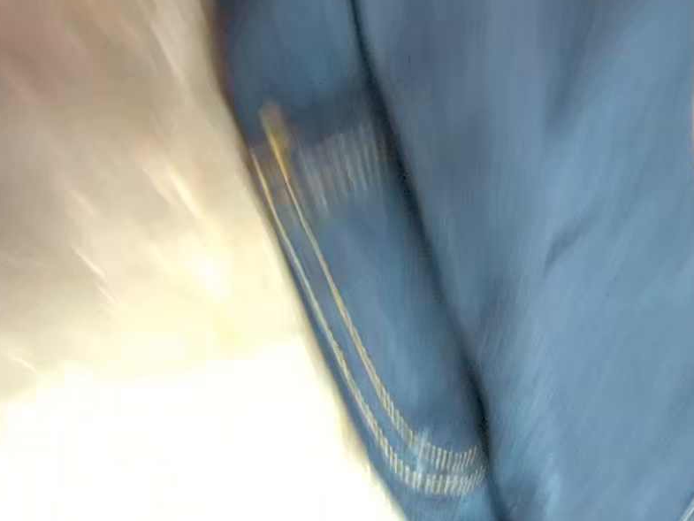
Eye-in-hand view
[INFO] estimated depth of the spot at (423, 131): 0.18 m
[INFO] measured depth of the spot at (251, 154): 0.18 m
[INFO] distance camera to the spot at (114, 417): 0.17 m
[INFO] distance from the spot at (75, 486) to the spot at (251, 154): 0.09 m
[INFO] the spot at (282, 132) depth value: 0.17 m
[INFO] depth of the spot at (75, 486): 0.17 m
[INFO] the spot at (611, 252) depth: 0.23 m
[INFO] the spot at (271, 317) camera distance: 0.19 m
